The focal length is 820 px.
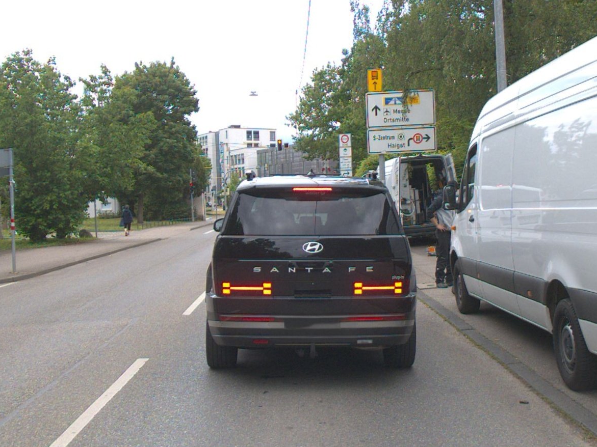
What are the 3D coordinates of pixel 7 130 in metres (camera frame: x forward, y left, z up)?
(34.22, 12.02, 3.67)

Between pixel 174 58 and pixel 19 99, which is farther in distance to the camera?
pixel 174 58

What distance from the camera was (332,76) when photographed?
209 ft

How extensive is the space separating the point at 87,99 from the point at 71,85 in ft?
3.71

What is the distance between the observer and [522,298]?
25.9 feet

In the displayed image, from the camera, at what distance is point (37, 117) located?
105ft

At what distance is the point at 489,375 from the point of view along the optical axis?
724 centimetres

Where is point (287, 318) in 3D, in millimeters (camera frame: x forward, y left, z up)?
(6437, 81, -710)

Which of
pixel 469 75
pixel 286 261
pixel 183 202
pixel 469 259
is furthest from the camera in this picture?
pixel 183 202

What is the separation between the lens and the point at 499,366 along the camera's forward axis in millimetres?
7565

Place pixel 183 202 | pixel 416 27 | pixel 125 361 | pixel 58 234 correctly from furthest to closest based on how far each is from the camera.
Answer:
pixel 183 202
pixel 58 234
pixel 416 27
pixel 125 361

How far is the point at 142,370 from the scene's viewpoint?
7498 mm

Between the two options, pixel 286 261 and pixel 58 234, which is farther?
pixel 58 234

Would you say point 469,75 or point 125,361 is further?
point 469,75

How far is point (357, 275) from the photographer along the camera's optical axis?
6.66 m

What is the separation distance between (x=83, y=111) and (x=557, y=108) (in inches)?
1141

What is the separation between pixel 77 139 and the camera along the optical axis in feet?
111

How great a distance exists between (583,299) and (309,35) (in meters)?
19.4

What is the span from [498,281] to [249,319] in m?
3.27

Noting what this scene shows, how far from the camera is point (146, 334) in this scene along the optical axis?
947 cm

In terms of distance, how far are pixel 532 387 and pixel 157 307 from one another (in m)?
6.56

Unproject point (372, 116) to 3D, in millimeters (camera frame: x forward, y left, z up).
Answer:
(24056, -2193, 2994)

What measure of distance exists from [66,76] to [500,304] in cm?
2813
